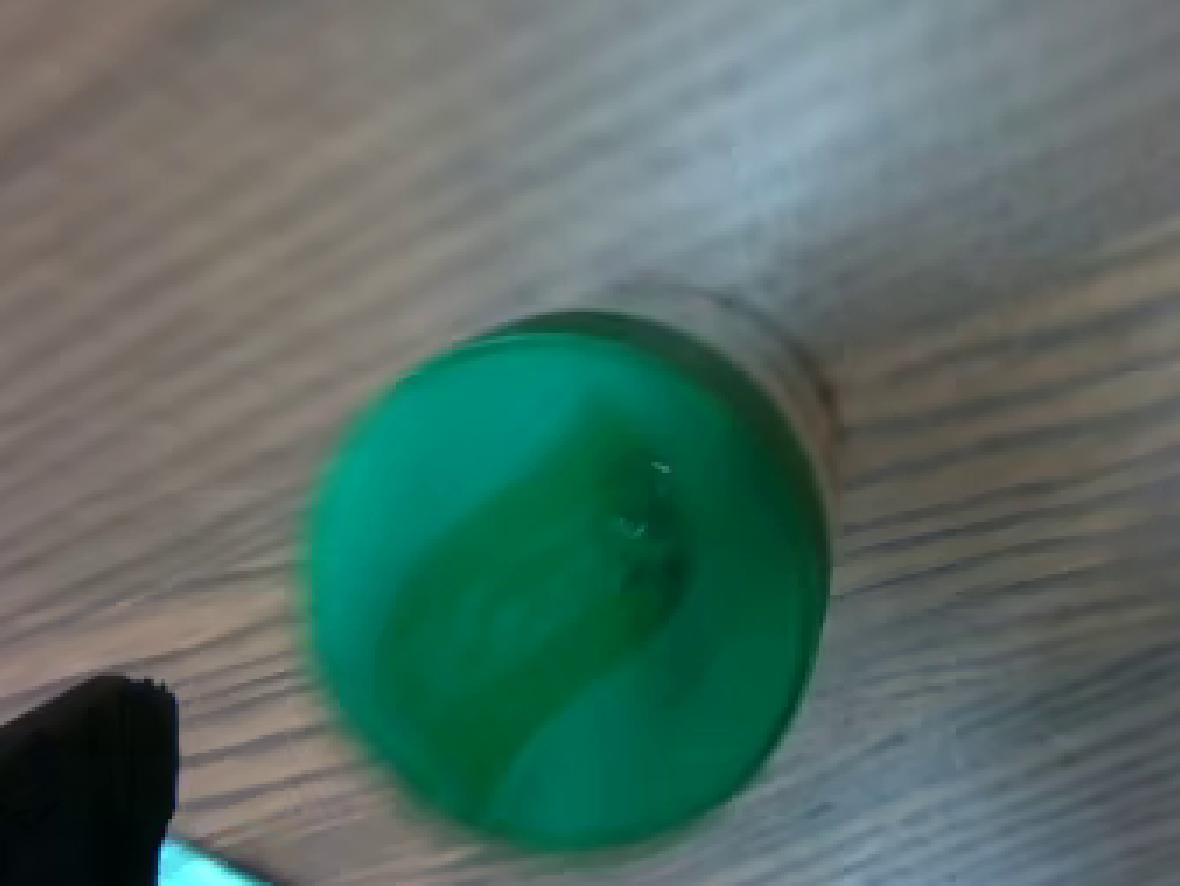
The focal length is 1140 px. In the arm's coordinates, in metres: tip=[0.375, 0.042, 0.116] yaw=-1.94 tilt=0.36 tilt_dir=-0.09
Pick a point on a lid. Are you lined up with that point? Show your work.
Lid: pixel (565, 572)
Where the gripper would land: (753, 607)
Offset right in the picture ≈ -0.022 m
Offset up in the picture ≈ 0.003 m
Picture right, in the arm's axes = (cos(yaw), sin(yaw)) = (cos(-1.94), sin(-1.94)) = (-0.361, -0.933)
Picture up, in the arm's axes = (-sin(yaw), cos(yaw)) = (0.933, -0.361)
Move = offset right × picture right + offset up × picture up = -0.022 × (-0.361, -0.933) + 0.003 × (0.933, -0.361) = (0.011, 0.019) m
New position = tip + move = (0.375, 0.042) + (0.011, 0.019) = (0.386, 0.061) m
Distance to move = √(0.011² + 0.019²) = 0.022 m
Lined up (within 0.02 m)? 0.022 ≥ 0.02, so no
